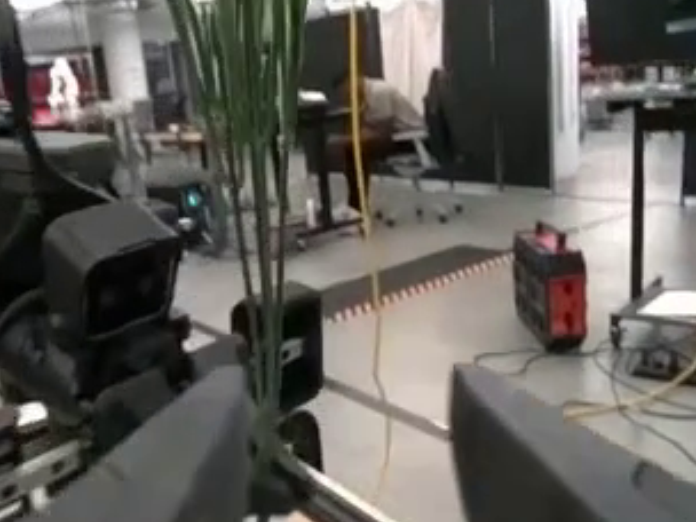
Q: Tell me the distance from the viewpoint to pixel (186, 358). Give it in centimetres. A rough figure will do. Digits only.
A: 31
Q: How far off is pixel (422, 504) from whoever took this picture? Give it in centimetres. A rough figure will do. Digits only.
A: 222
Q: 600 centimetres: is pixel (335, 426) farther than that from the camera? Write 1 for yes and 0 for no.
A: 0
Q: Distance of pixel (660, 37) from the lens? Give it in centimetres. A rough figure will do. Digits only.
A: 323
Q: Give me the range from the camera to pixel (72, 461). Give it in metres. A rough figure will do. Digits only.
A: 0.29
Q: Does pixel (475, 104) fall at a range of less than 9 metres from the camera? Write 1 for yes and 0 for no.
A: 1
